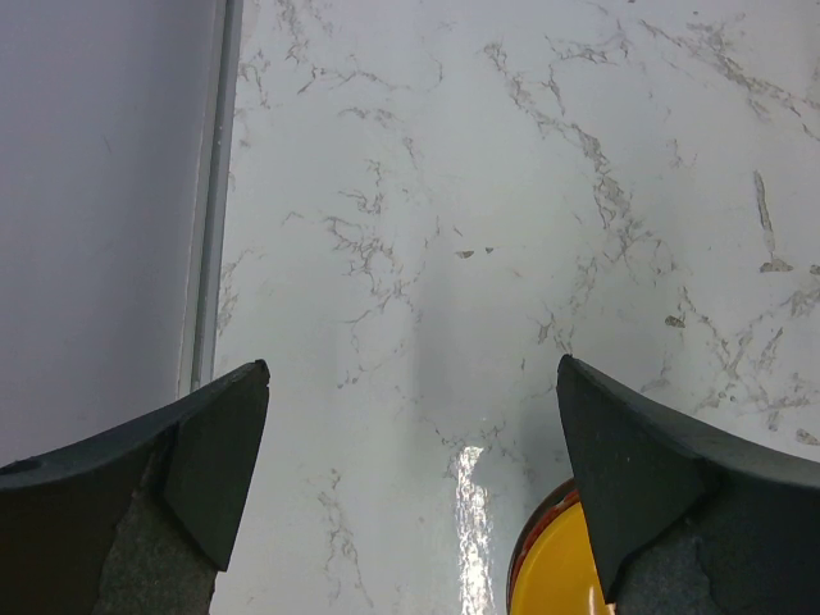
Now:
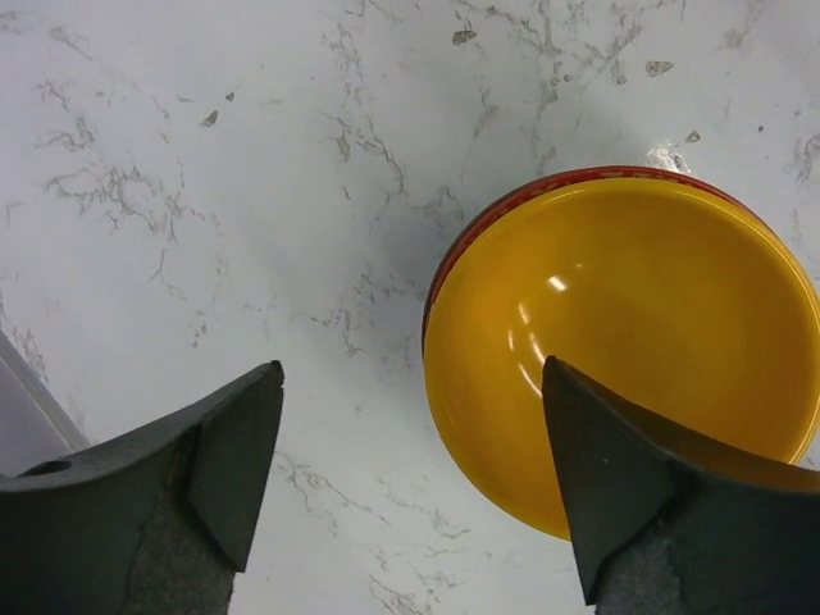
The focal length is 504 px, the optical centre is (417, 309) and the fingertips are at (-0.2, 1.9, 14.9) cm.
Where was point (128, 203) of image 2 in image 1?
[370, 265]
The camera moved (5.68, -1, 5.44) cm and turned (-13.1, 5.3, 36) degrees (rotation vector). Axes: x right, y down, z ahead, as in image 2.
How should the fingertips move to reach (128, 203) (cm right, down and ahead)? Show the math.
Same point in image 1: (370, 265)
Lens distortion: small
Corrected for the turn = (370, 265) rotated by (13.1, -5.3, -36) degrees = (268, 204)
Shift in x = 268 - 128 = 140 px
Pixels from centre = 268 - 417 = -149 px
Depth = (focal length * move right - pixels from centre * move ahead) / shift = (504 * 5.68 - (-149) * 5.44) / 140 = (2862.72 - (-810.56)) / 140 = 3673.28 / 140 = 26.2 cm
Right of the camera ≈ -15.2 cm
Down from the camera ≈ -5.6 cm
From the fingertips = (right, down, depth) - fingertips = (-15.2, -5.6, 26.2) - (-0.2, 1.9, 14.9) = (-15.0, -7.5, 11.3) cm
Between the fingers? no
